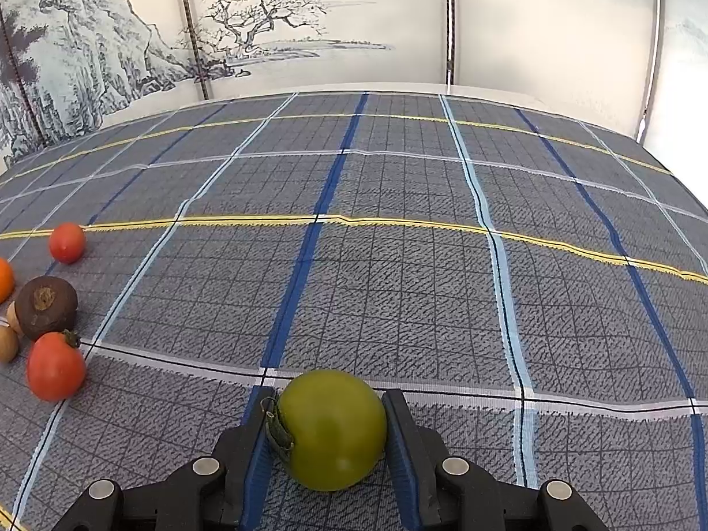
**Question:** How far away from the viewer does the red tomato at (56, 367) sit?
**Answer:** Approx. 4.9 inches.

**Question:** how wide the green tomato at (333, 430) is?
**Answer:** Approx. 1.4 inches.

**Question:** Depth-wise, the painted folding screen or the green tomato at (333, 430): which comes first?
**Answer:** The green tomato.

